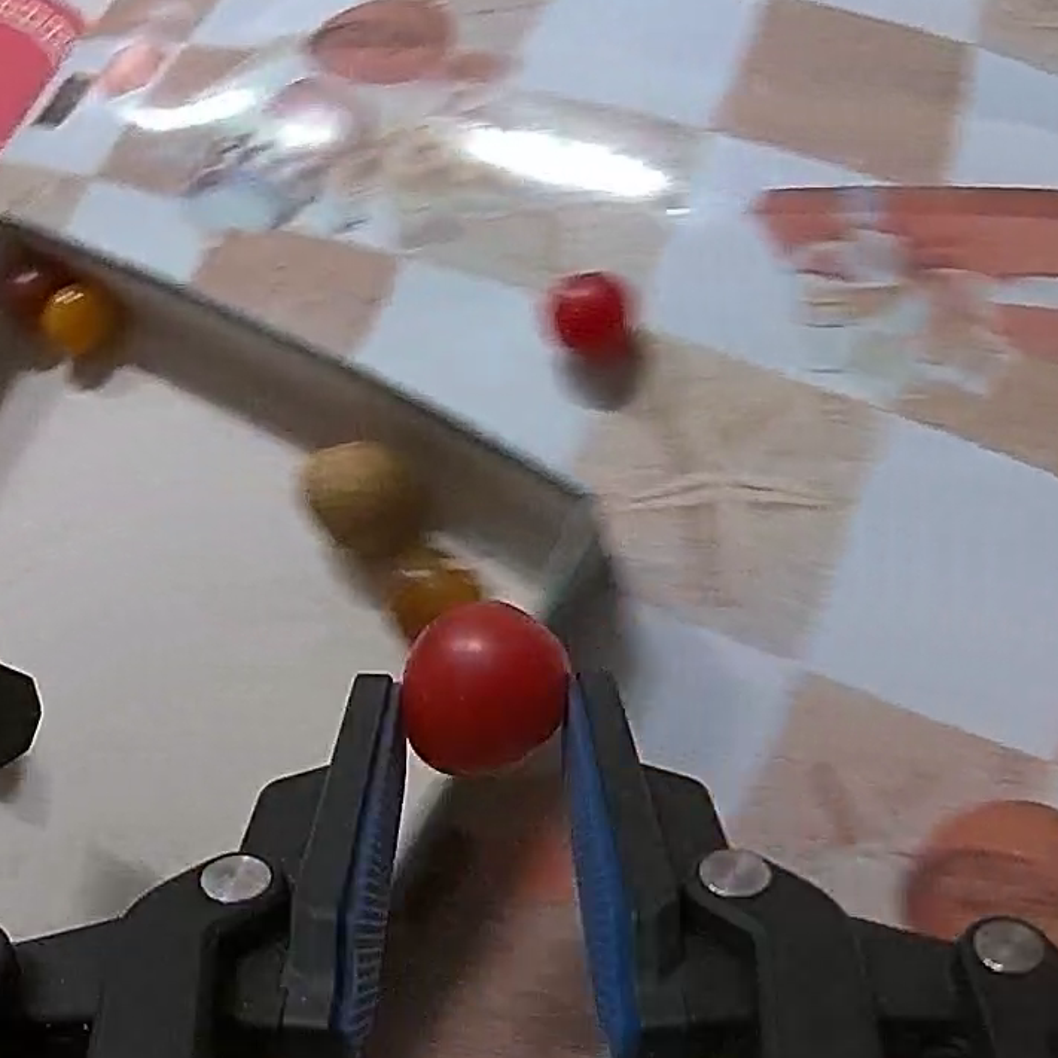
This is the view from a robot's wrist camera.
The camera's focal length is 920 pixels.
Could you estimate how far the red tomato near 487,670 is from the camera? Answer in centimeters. The camera is 11.3 centimeters from the red tomato near 487,670.
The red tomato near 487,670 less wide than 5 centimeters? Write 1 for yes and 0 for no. 1
